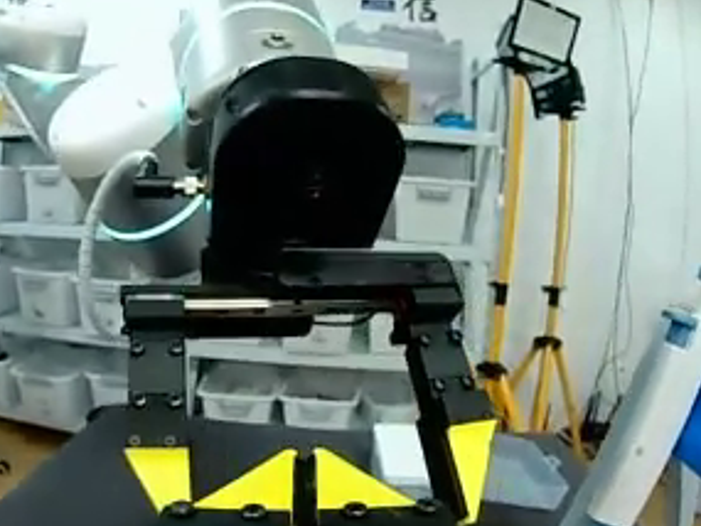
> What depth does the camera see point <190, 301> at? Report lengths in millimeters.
Around 188 mm.
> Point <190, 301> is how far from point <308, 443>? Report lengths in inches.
They're about 21.1 in apart.
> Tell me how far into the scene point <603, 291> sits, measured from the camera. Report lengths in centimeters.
Estimated at 239.4 cm.
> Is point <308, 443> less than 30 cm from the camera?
no
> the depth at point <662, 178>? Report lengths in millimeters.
That's 2353 mm.
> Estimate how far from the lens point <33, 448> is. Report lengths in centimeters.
I'd say 180.9 cm.
